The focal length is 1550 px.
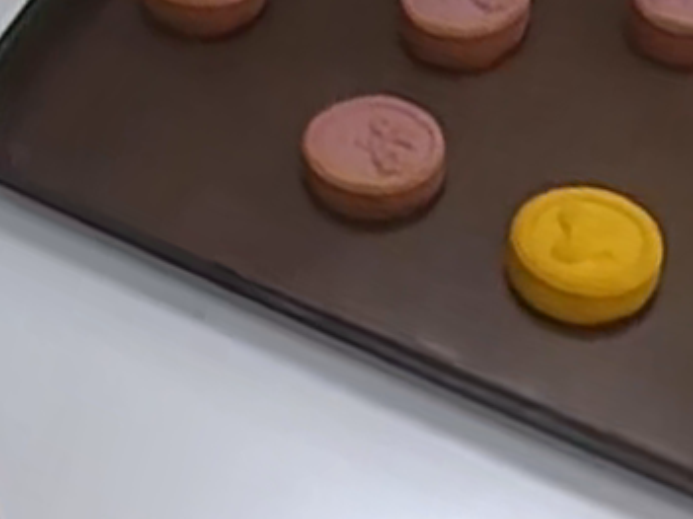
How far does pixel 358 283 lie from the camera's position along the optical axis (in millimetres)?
566

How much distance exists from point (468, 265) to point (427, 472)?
0.271 ft

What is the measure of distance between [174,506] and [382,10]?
0.731ft

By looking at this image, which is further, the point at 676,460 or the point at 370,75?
the point at 370,75

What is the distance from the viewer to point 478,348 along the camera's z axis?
0.552 m

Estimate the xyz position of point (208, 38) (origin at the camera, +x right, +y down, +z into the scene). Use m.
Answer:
(-0.053, -0.085, 0.607)

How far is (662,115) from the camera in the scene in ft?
1.958

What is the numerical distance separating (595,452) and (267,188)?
159 mm

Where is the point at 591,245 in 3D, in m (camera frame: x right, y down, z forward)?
(0.085, -0.005, 0.535)

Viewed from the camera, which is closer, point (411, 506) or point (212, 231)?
point (411, 506)

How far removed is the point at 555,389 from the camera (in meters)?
0.542

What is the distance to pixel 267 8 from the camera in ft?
2.041

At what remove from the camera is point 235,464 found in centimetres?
53.1

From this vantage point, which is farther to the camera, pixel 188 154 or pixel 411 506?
pixel 188 154

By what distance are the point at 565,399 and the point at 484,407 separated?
1.13 inches

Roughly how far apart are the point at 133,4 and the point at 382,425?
0.201 metres

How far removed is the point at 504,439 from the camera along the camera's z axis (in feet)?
1.752

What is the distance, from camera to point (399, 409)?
541 mm

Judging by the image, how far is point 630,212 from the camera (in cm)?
54.3

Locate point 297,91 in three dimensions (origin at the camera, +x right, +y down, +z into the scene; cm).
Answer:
(-1.9, -6.6, 61.2)

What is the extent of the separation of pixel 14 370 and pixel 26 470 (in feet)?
0.118
